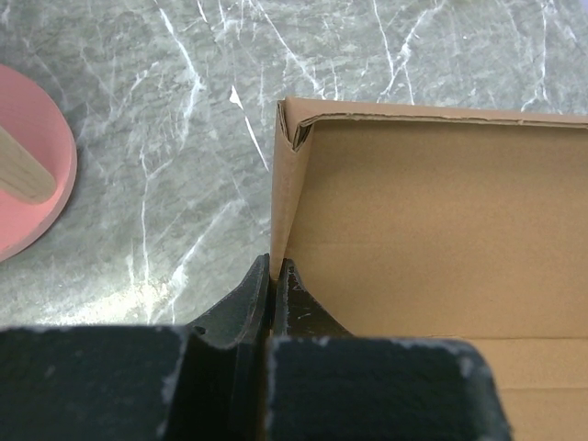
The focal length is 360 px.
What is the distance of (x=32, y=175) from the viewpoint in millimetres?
243

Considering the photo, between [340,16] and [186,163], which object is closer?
[186,163]

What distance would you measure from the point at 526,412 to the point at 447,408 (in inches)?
8.34

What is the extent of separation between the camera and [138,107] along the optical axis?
1.126 feet

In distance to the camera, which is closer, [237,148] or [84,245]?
[84,245]

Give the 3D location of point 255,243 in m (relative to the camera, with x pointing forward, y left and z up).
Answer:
(0.340, 0.035, -0.019)

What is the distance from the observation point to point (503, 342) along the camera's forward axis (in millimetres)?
216

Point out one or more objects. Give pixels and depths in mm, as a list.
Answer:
- box [432, 220]: 179 mm

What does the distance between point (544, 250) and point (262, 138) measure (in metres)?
0.263

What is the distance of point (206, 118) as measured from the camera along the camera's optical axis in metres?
0.358

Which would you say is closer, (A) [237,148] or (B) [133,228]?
(B) [133,228]

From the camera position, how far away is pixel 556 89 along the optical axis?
0.504 m

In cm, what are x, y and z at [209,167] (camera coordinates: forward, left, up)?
(34.6, 8.1, 5.3)

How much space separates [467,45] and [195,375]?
0.566 metres

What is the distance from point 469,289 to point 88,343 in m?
0.206

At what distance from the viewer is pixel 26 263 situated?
28.7cm

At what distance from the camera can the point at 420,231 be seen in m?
0.179

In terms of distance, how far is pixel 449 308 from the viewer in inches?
8.01
